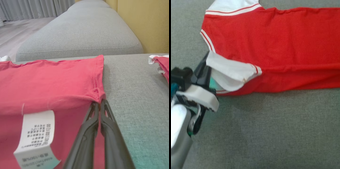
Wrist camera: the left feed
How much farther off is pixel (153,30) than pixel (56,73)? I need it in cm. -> 21.8
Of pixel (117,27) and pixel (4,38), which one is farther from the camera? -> pixel (4,38)
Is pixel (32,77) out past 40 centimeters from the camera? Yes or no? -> No.
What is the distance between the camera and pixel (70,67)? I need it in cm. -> 25.2
